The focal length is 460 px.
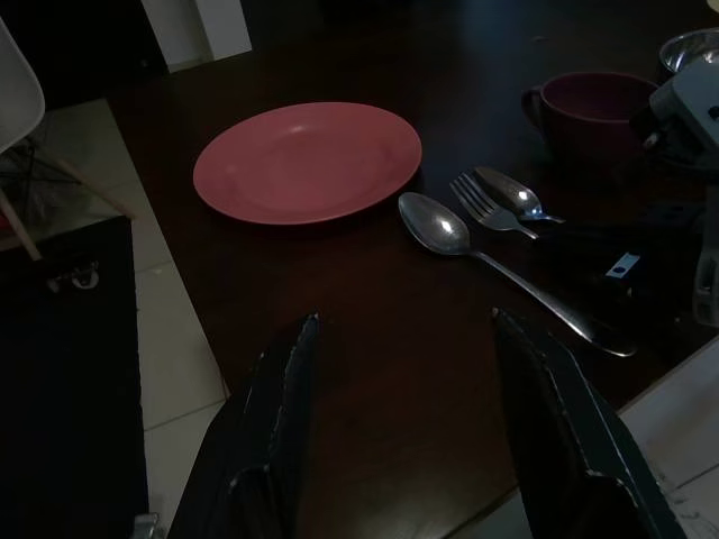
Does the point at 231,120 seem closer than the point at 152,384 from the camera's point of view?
Yes

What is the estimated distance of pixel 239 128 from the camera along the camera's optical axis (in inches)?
18.88

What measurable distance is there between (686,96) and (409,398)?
198 millimetres

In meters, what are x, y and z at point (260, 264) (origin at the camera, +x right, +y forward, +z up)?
(-0.078, 0.347, 0.003)

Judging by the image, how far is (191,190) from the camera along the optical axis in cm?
43.1

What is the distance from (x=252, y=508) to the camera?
6.5 centimetres

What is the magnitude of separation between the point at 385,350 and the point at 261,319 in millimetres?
88

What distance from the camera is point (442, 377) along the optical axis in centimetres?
26.5

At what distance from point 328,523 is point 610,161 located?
0.337m

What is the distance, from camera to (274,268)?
0.342 metres

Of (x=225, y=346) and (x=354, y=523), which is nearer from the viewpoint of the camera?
(x=354, y=523)

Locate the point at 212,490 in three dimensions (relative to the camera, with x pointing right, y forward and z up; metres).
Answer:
(-0.020, 0.062, -0.030)

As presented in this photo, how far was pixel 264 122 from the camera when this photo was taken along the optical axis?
49.1 centimetres

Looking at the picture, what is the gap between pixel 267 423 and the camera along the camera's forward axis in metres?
0.071

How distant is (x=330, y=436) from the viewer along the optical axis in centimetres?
24.5

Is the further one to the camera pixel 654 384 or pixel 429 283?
pixel 429 283

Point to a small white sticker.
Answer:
(621, 266)

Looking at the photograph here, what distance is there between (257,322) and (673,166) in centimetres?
25.1
